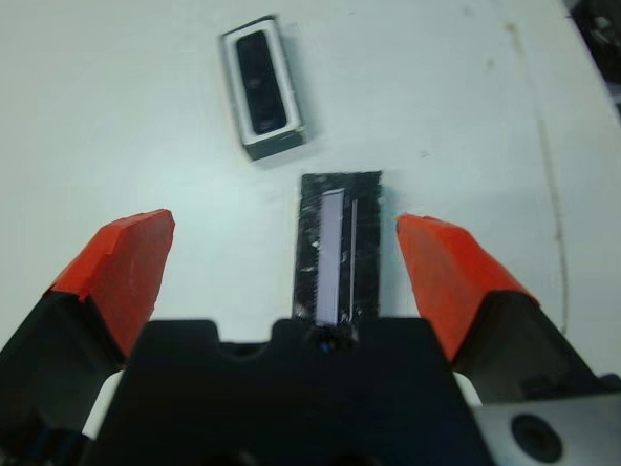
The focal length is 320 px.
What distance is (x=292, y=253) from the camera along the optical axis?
9.27 inches

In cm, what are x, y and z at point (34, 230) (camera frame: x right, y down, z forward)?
(-27.6, -0.3, 29.5)

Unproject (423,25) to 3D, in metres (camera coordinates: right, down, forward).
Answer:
(0.085, -0.157, 0.254)

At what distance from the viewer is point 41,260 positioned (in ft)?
0.935

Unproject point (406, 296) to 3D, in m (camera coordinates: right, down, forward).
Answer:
(0.064, 0.042, 0.214)

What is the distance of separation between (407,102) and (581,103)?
4.26 inches

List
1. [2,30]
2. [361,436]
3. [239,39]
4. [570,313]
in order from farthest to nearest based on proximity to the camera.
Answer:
[2,30] > [239,39] > [570,313] > [361,436]

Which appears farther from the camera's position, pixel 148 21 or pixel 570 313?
pixel 148 21

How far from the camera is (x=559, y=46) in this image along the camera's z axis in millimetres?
228

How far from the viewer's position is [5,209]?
0.309 m

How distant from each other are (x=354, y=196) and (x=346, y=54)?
132 mm

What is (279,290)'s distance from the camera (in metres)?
0.232

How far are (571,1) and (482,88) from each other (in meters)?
0.118

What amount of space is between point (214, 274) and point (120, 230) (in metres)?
0.163

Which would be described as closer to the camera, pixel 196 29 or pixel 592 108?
pixel 592 108

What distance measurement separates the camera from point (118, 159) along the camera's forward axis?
29.2 cm

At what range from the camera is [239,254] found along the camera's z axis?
244 millimetres

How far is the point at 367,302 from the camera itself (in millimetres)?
191

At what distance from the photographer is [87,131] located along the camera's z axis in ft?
1.012

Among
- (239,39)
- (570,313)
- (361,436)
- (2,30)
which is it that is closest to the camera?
(361,436)

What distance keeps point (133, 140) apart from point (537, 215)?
0.330 meters

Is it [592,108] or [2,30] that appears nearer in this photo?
[592,108]

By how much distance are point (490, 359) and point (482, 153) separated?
0.601ft
